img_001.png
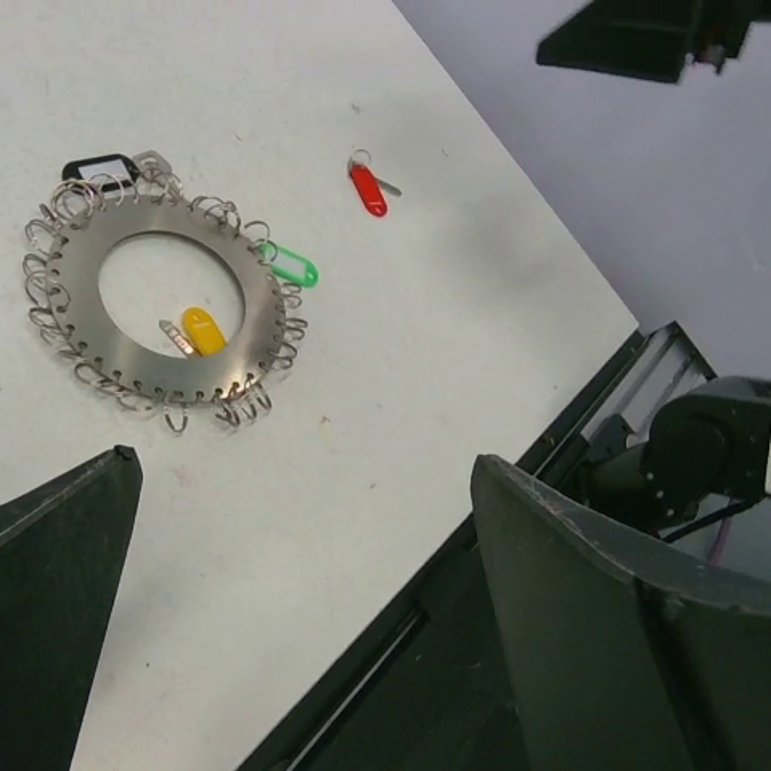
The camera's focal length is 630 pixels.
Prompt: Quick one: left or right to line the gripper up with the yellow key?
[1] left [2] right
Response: 1

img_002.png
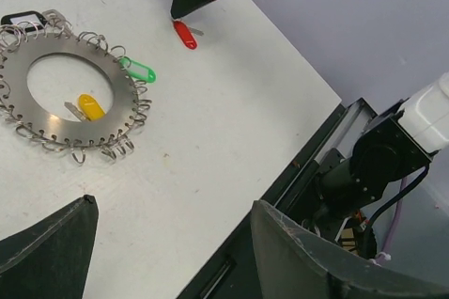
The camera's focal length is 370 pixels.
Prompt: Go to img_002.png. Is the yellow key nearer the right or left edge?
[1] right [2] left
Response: 2

